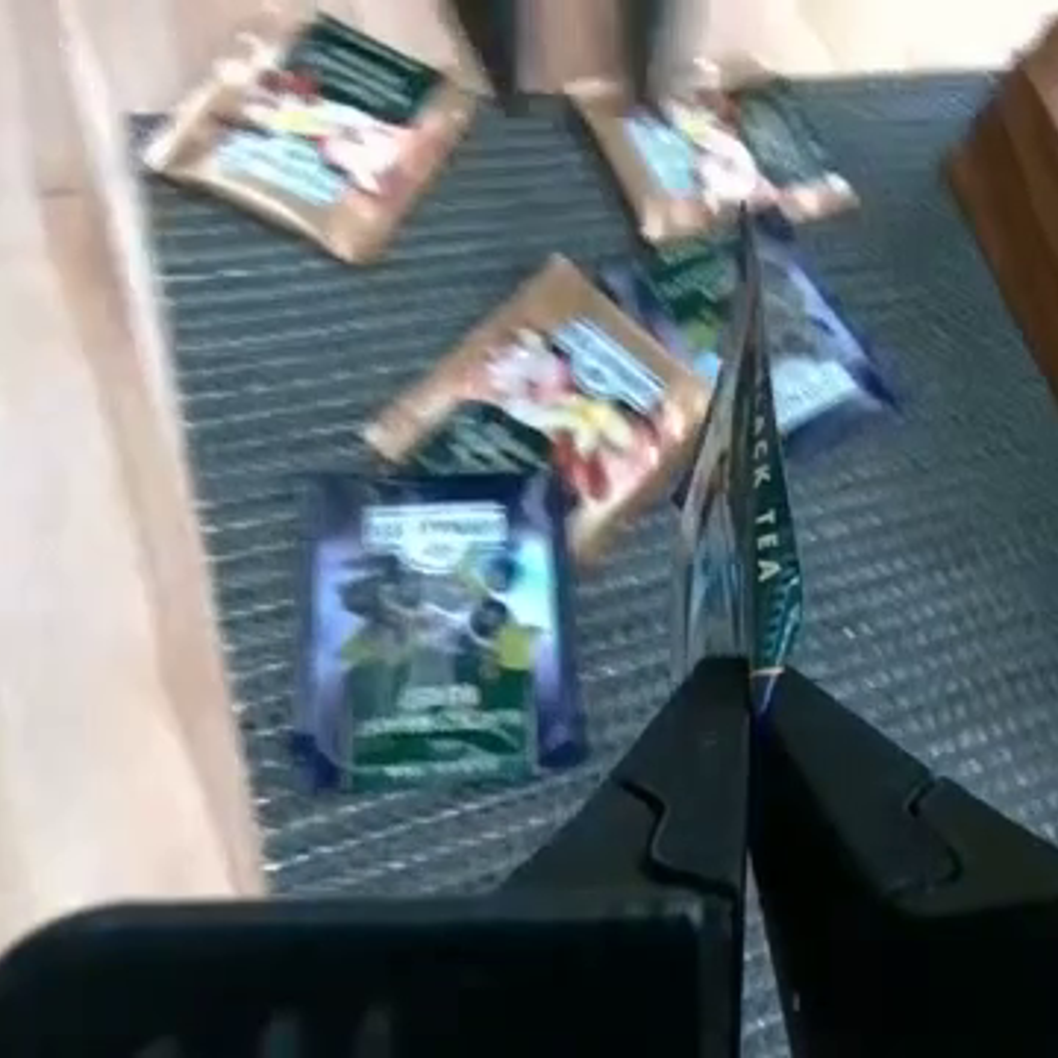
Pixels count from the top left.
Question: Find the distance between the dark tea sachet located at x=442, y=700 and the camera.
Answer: About 21.8 centimetres.

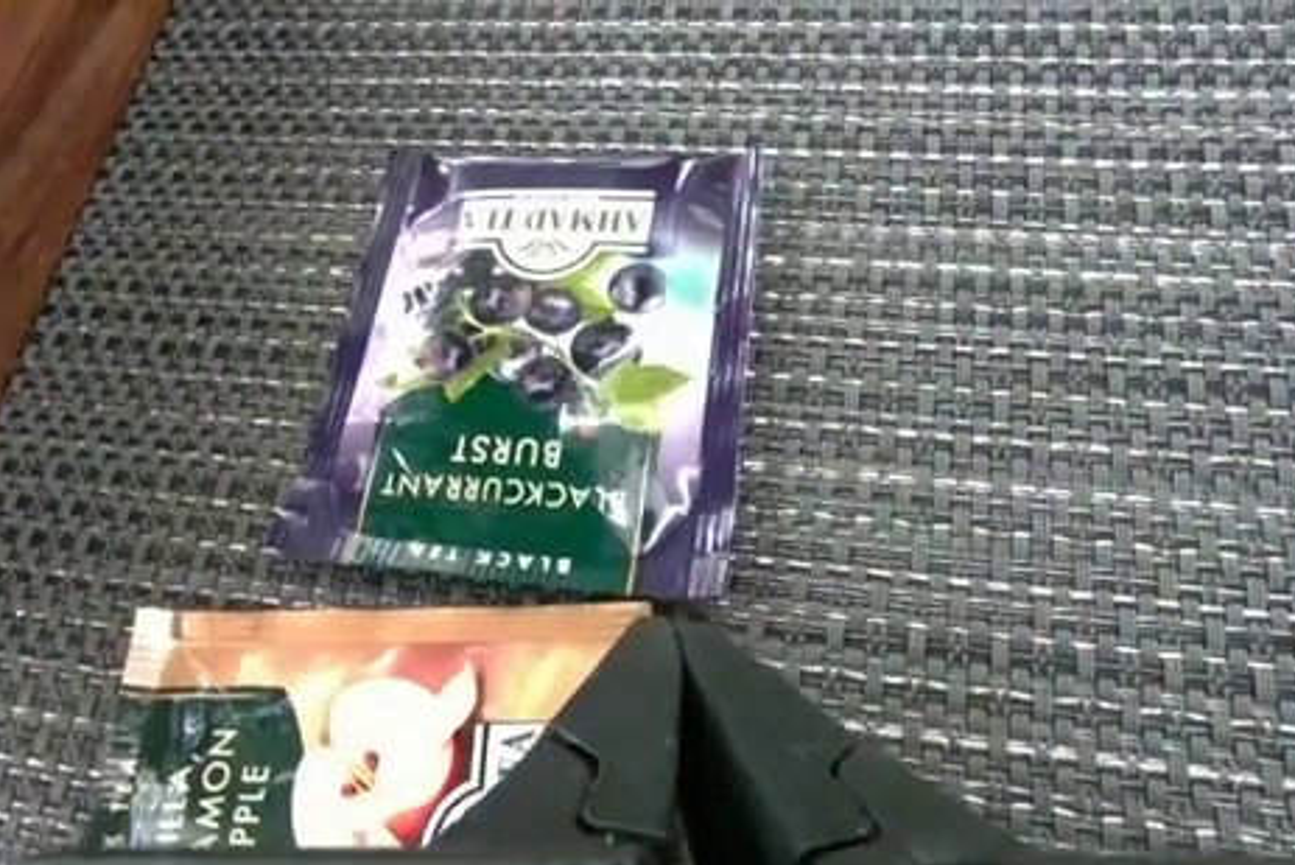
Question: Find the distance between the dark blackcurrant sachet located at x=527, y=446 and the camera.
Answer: About 13.4 centimetres.

